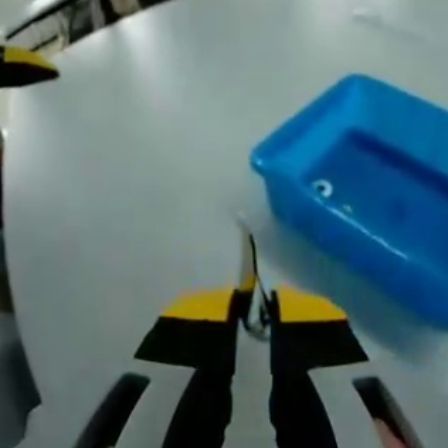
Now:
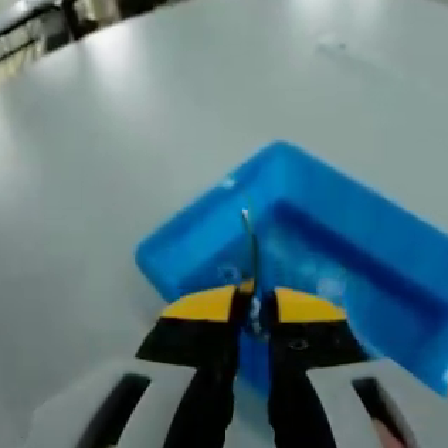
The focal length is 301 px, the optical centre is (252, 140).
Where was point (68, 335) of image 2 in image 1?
[156, 271]
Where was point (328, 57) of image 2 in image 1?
[367, 25]
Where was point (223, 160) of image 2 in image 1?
[293, 105]
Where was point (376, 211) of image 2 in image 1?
[440, 125]
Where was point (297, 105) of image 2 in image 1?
[348, 62]
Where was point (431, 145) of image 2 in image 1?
out of view
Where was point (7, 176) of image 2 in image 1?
[66, 138]
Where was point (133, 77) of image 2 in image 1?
[187, 46]
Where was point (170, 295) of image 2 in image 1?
[284, 195]
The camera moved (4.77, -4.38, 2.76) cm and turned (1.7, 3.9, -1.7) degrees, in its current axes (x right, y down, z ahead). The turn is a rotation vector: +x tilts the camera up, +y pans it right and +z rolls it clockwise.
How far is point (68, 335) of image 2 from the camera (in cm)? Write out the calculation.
In image 1: (156, 271)
Lens distortion: too large to triangulate
Estimated depth ≈ 14.7 cm
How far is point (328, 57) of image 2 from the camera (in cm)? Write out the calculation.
In image 1: (367, 25)
Lens distortion: too large to triangulate
Estimated depth ≈ 41.7 cm
